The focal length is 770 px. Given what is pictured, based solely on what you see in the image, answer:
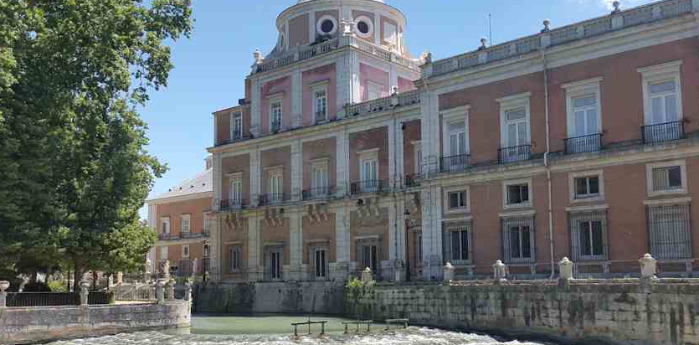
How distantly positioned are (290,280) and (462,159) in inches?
584

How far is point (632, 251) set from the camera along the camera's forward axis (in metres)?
27.8

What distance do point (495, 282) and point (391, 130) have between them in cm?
1482

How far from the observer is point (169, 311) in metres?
32.0

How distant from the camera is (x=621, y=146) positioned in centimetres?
2848

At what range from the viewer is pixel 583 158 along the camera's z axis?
29070mm

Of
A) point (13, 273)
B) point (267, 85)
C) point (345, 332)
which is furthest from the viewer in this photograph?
point (267, 85)

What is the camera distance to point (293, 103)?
46.4m

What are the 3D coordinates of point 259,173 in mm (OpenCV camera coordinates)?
(-5509, 76, 47650)

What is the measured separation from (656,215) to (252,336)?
48.6 ft

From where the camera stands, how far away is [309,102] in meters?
45.8

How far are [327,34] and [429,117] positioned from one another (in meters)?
14.2

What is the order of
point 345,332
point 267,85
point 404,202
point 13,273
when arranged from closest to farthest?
point 345,332
point 13,273
point 404,202
point 267,85

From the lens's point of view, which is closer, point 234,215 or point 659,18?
point 659,18

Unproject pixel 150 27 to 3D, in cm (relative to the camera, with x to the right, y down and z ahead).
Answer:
(-846, -617, 3291)

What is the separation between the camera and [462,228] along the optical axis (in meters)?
33.1

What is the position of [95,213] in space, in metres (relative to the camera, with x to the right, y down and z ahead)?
(-9.84, 1.57, 30.01)

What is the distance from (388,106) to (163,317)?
1645 centimetres

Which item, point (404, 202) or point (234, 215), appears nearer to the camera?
point (404, 202)

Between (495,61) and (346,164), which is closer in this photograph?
(495,61)

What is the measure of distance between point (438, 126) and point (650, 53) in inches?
388

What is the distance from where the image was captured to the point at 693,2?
1057 inches

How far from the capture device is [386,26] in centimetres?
4814
